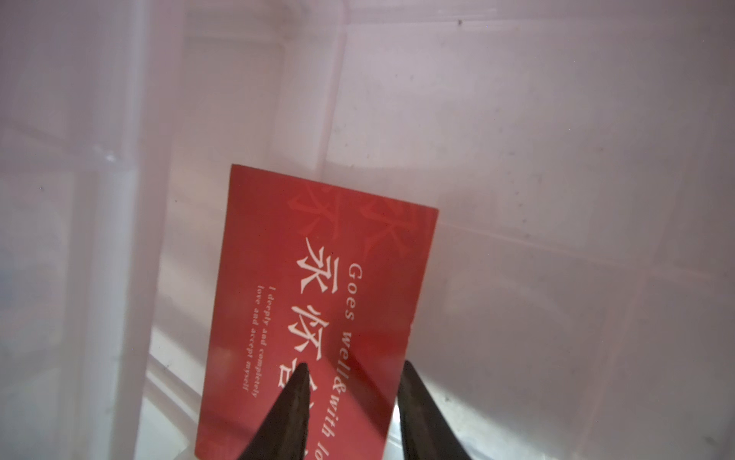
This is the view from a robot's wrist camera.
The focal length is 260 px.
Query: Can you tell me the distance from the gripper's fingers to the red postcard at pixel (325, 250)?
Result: 4.5 cm
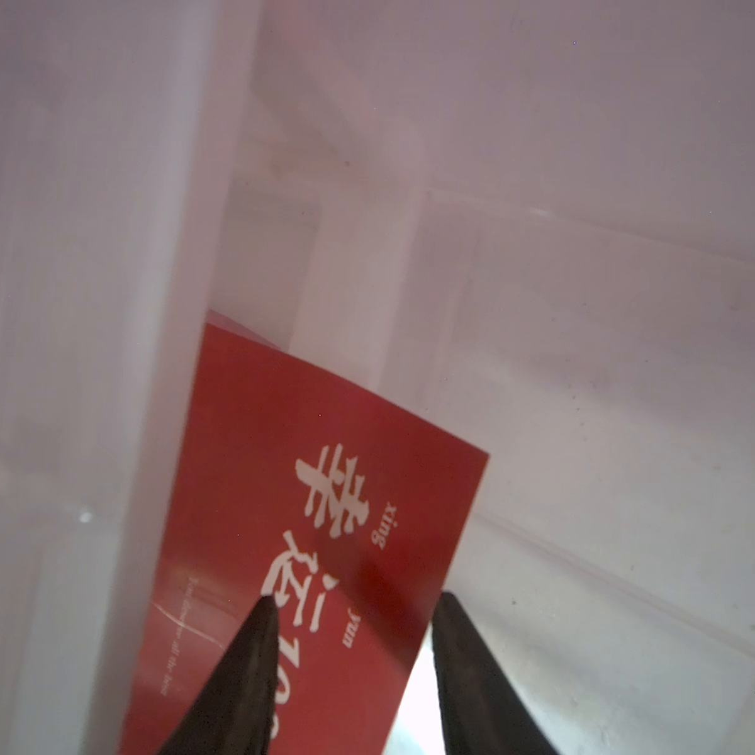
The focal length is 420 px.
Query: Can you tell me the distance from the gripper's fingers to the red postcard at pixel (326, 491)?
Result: 2.9 cm
